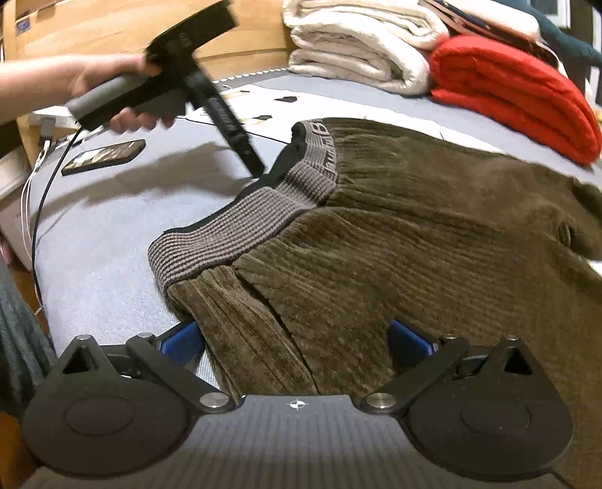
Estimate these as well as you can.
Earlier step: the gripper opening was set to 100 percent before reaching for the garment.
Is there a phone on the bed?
Yes, a phone is lying on the bed.

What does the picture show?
A gripper is at a dark corduroy garment on a bed, while a person's hand holds another black gripper tool at its waistband, with folded bedding behind.

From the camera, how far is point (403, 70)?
Roughly 65.1 centimetres.

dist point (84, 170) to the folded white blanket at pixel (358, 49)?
Roughly 83.7 centimetres.

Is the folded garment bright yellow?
No, the garment is a dark brownish green.

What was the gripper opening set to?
It was set to 100 percent.

